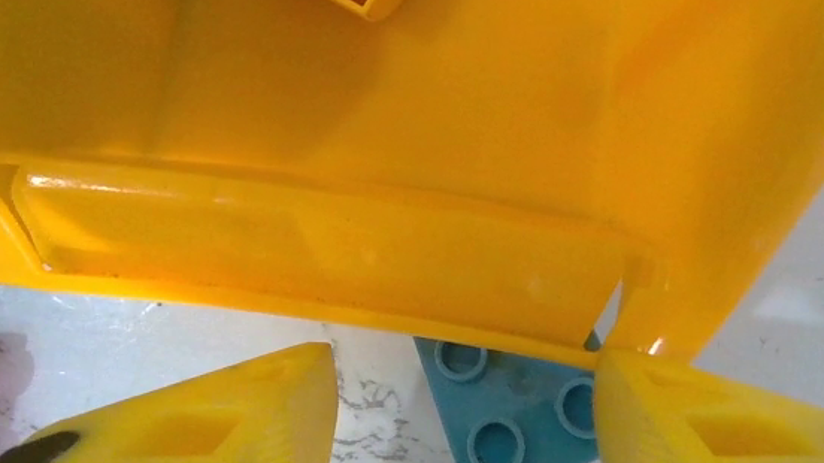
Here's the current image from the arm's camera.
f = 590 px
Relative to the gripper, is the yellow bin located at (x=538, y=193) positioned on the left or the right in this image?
right
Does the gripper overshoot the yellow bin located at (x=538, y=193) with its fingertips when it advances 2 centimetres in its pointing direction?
No.
